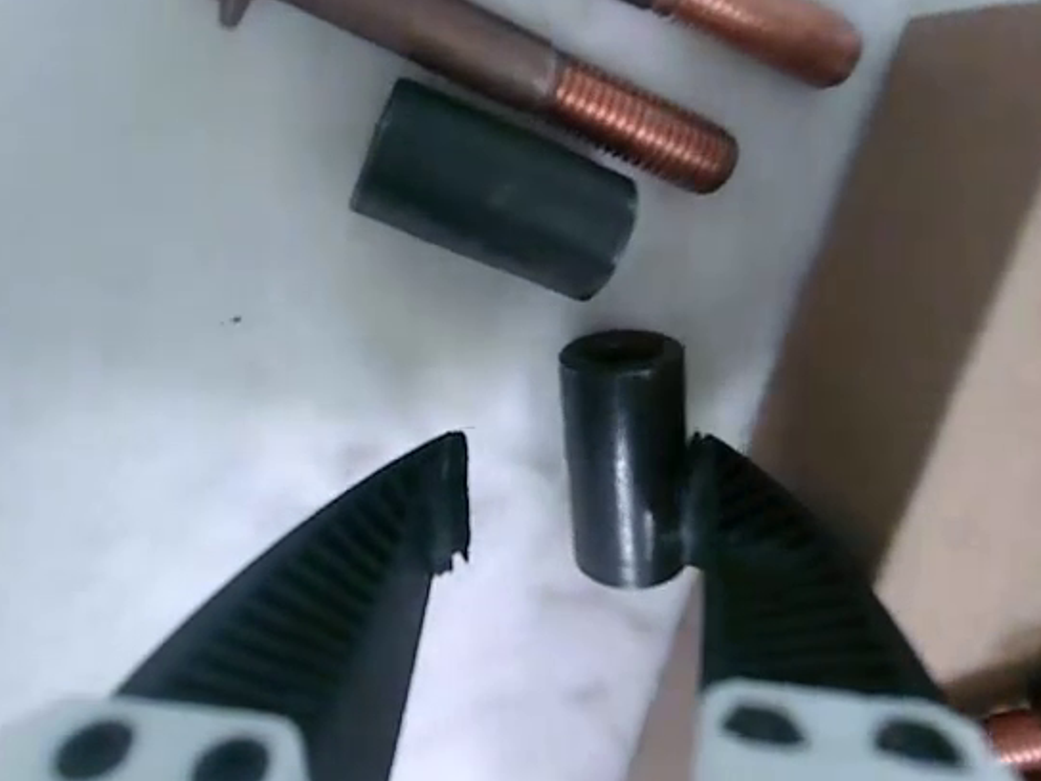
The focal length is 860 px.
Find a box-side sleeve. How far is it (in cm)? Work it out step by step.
Position in the image: (622, 481)
Edges: (620, 329), (632, 587)
Size in pixels = √((632 - 620)² + (587 - 329)²) = 258 px
True size ≈ 4.3 cm
Distance from the camera = focal length × true size / size in pixels = 860 × 4.3 / 258 = 14.3 cm
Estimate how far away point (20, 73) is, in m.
0.123
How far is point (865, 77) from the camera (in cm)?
13.9
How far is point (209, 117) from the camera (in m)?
0.129
